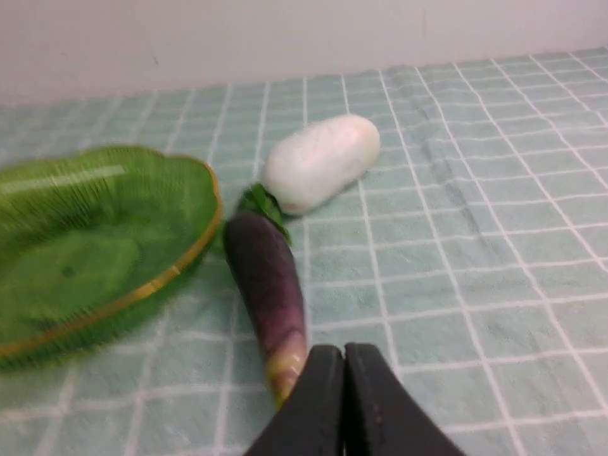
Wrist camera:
Measured from the camera, the surface at (542, 135) is 53.5 centimetres away.
From the surface at (542, 135) to the surface at (40, 254) it is 45.0 centimetres.
The surface at (151, 360) appears at a camera distance of 34.8 centimetres.
Looking through the camera, the surface at (440, 372) is about 30.9 centimetres away.
Seen from the camera, the surface at (438, 91) lies further off than the surface at (173, 218) by about 18.9 centimetres.
As the crow flies, the surface at (173, 218) to the surface at (234, 109) is 25.0 centimetres.
The estimated depth of the surface at (40, 254) from the camera is 46.1 centimetres.
From the surface at (440, 372) to the surface at (438, 91) it is 42.6 centimetres.
